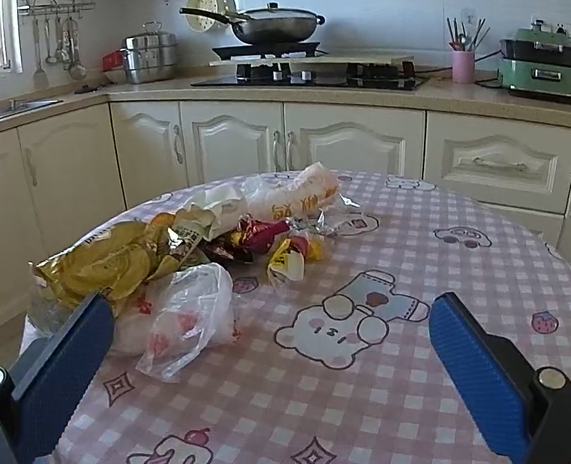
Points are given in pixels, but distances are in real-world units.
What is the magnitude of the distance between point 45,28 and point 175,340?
2.019 m

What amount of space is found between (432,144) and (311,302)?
0.731 m

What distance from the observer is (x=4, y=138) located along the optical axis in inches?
41.32

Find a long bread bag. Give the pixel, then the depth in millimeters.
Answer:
(297, 198), 465 millimeters

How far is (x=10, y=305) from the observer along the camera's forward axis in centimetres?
118.5

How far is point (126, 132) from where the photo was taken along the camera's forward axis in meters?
1.443

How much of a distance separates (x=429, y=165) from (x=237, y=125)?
1.931 ft

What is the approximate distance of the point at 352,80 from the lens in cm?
114.4

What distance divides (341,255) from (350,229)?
63 millimetres

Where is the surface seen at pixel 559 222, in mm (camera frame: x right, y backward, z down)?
(704, -828, -4)

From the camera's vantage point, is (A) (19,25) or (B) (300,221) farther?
(A) (19,25)

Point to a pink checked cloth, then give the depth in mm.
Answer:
(335, 382), 253 mm

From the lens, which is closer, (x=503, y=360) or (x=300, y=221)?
(x=503, y=360)

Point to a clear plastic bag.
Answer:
(186, 322)

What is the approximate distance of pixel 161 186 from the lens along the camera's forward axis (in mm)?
1462

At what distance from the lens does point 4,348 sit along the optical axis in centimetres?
115.4

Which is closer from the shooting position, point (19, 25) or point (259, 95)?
point (259, 95)

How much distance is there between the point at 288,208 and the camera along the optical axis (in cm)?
46.1

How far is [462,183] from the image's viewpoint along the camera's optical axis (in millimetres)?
923

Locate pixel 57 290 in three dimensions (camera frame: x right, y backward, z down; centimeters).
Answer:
(-17.1, -25.8, 4.9)
